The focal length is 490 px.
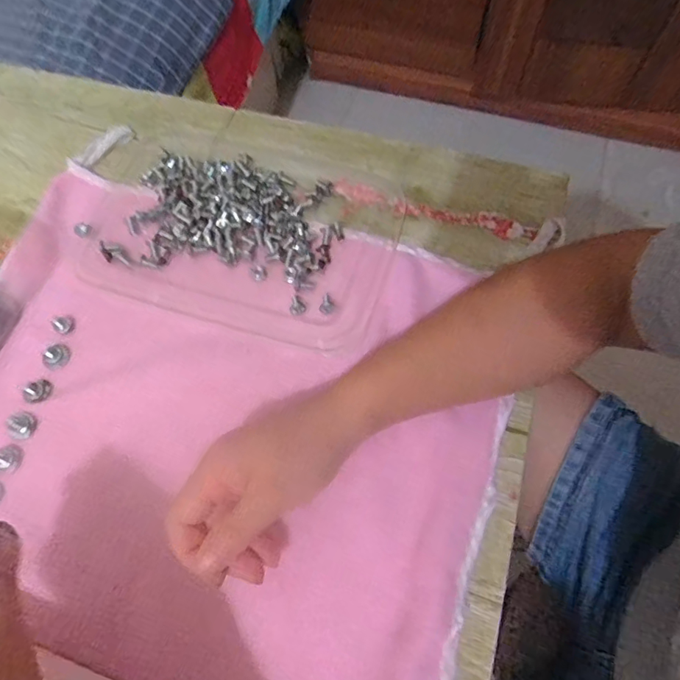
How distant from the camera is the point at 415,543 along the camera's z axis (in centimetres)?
28.7

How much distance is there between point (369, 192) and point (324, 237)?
5.9 cm

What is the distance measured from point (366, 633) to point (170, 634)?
0.370 ft

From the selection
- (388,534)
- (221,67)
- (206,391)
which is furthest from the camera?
(221,67)

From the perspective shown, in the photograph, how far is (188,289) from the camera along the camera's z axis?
1.177 ft

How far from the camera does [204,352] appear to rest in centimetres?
33.9

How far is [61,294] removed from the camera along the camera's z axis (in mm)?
364

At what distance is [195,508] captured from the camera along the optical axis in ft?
0.828

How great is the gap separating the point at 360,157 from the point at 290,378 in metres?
0.200

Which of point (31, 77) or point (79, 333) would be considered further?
point (31, 77)

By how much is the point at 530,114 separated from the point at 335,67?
0.675m

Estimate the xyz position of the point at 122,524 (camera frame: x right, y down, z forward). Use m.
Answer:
(-0.137, 0.116, 0.306)

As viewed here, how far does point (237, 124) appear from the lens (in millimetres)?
426

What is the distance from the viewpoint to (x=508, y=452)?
311 millimetres

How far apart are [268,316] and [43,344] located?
0.162m

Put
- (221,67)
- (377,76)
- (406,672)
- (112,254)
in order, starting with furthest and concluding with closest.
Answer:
(377,76)
(221,67)
(112,254)
(406,672)

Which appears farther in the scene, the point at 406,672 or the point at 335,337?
the point at 335,337

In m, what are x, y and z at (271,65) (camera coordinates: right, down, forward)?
(-0.246, -0.985, 1.746)

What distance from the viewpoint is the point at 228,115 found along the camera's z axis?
0.430m

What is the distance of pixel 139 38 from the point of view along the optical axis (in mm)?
688

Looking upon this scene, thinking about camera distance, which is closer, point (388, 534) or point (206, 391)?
point (388, 534)

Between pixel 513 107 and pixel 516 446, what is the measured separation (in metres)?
1.426

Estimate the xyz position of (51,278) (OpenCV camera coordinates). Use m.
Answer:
(-0.219, -0.046, 0.369)
